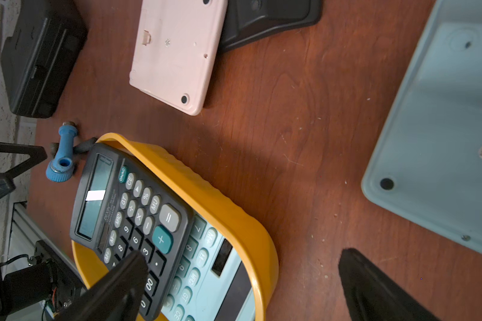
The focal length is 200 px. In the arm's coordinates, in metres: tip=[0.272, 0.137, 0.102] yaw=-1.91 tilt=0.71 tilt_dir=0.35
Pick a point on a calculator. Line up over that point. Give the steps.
Calculator: at (129, 213)
Going straight down, the gripper lands at: (296, 216)
Offset right in the picture ~ -0.158 m
Offset up in the picture ~ -0.007 m
Picture right, in the arm's axes = (cos(yaw), sin(yaw)) = (cos(-1.91), sin(-1.91)) = (-0.333, -0.943)
Picture up, in the arm's axes = (-sin(yaw), cos(yaw)) = (0.943, -0.333)
Move = offset right * picture right + offset up * picture up = -0.158 * (-0.333, -0.943) + (-0.007) * (0.943, -0.333) = (0.046, 0.151) m
Target = tip + move = (0.272, 0.137) + (0.046, 0.151) = (0.318, 0.288) m
Distance to move = sqrt(0.046**2 + 0.151**2) = 0.158 m
Lined up to begin with (within 0.02 m)? 0.158 >= 0.02, so no
